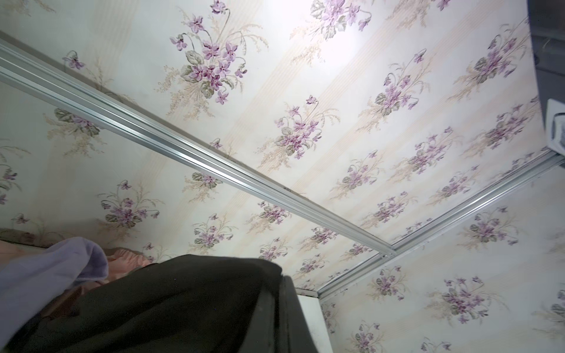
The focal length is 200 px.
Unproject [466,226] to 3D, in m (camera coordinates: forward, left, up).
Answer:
(0.693, -0.657, -0.171)

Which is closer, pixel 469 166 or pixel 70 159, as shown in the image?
pixel 70 159

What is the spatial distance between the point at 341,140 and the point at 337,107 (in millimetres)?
81

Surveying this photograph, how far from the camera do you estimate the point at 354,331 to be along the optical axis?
826mm

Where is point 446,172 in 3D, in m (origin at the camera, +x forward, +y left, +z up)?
(0.603, -0.512, 0.005)

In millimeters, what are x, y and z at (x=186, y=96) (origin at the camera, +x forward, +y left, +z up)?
(353, 165, 129)

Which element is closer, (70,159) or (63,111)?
(63,111)

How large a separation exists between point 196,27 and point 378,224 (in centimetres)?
73.9

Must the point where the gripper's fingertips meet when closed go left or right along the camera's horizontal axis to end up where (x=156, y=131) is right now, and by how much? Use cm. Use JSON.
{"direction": "left", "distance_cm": 18.6}

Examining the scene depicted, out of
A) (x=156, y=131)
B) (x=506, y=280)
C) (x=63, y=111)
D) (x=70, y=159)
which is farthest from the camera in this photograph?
(x=506, y=280)

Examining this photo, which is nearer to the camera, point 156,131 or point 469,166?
point 156,131

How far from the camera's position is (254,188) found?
0.41 m

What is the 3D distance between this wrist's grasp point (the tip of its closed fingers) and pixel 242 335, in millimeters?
33

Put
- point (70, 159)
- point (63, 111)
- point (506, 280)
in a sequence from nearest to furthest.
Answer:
point (63, 111)
point (70, 159)
point (506, 280)

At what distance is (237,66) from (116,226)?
0.45 metres

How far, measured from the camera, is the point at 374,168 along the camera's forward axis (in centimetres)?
54.9

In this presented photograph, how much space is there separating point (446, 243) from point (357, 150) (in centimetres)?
54.3

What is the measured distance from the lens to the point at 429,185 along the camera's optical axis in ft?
2.06

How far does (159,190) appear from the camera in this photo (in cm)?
45.4

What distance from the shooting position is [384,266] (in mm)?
830

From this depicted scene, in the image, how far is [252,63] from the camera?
342 mm

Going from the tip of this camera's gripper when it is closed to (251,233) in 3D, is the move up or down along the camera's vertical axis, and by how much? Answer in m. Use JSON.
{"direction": "down", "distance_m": 0.122}

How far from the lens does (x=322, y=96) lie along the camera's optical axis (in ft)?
1.32

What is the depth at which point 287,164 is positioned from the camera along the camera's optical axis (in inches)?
19.22

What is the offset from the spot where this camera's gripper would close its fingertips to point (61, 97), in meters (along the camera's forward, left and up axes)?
(0.150, 0.267, 0.139)

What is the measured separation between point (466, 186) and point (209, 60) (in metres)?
0.83

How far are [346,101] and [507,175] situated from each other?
25.75 inches
